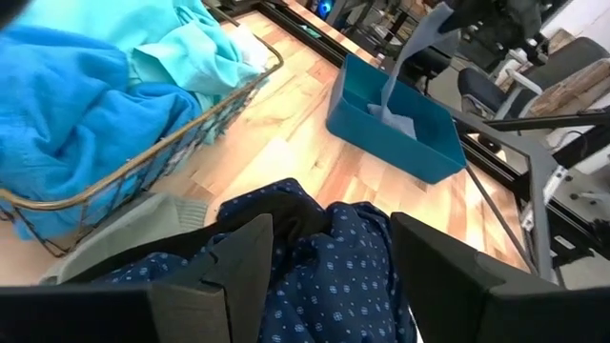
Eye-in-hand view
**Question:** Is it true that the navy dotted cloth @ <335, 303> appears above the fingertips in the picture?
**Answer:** No.

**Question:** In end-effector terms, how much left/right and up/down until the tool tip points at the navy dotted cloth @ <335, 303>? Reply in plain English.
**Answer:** That's 0.7 cm right and 8.2 cm down.

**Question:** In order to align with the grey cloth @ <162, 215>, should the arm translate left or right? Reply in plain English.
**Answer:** Easy: left.

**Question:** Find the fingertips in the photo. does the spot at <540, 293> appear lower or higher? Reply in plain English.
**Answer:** In the photo, the spot at <540, 293> appears lower than the fingertips.

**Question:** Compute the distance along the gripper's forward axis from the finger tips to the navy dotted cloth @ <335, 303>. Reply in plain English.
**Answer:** Approximately 5.2 cm.

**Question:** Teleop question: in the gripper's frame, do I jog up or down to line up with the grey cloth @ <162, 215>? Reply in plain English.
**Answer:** It's down.

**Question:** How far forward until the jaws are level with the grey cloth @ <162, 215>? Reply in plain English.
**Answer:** 15.6 cm.

